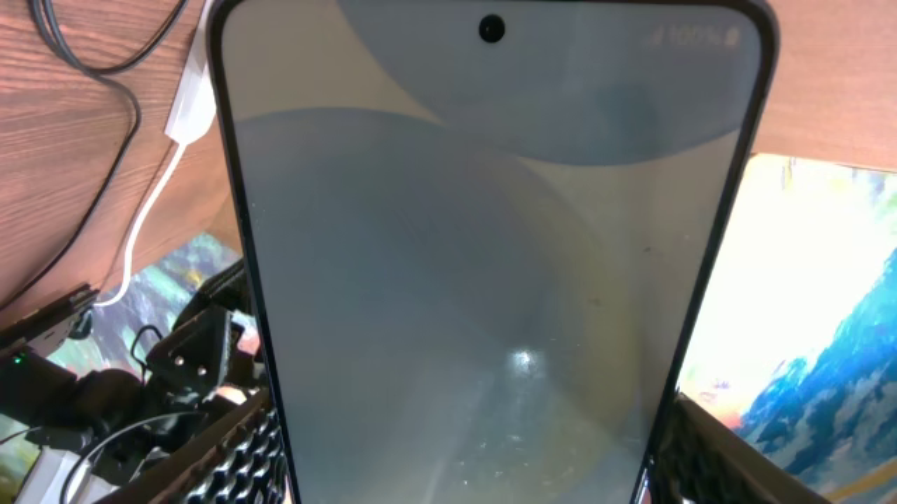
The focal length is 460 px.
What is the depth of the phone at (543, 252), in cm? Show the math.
Physical span ≈ 7.3 cm
Edge pixels: (245, 252), (716, 252)
Span in pixels = 716 - 245 = 471 px
Depth = focal length · physical span / span in pixels = 460 · 7.3 / 471 = 7.1 cm
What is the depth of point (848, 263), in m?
1.05
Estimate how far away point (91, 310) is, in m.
0.62
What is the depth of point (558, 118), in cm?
6.1
